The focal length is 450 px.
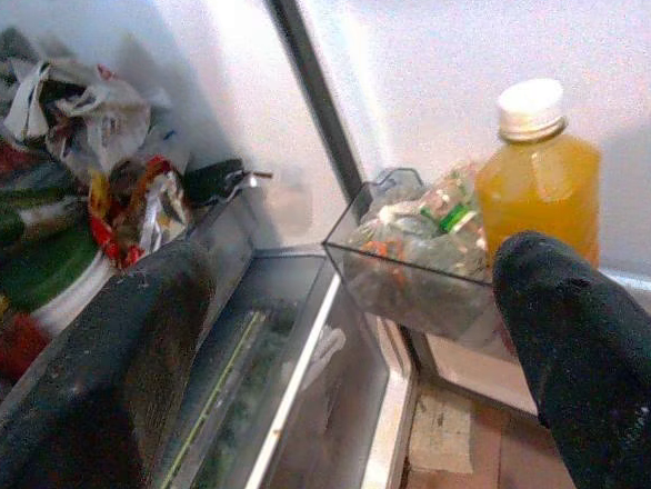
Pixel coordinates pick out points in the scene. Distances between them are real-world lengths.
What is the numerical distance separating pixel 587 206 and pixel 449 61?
162 mm

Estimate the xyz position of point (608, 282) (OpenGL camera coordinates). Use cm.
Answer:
(4.6, -0.6, -7.3)

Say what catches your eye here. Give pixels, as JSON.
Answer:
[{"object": "clear bin", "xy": [412, 266]}]

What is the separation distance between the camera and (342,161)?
451 millimetres

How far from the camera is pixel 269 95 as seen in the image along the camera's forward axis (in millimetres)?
431

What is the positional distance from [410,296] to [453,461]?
0.415 metres

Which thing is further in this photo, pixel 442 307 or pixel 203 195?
pixel 203 195

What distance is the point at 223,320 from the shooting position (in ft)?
1.759

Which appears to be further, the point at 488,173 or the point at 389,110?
the point at 389,110

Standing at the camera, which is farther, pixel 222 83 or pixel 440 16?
pixel 222 83

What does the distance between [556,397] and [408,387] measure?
65.0 centimetres

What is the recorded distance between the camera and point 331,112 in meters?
0.415

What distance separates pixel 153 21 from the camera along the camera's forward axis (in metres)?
0.420

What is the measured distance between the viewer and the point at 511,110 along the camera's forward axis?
215 mm

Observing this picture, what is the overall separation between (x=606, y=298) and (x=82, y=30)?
0.527 metres

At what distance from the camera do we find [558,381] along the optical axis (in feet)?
0.249

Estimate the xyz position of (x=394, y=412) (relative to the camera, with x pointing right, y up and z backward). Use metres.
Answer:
(0.101, -0.247, -0.663)

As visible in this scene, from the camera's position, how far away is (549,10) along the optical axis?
0.288 m
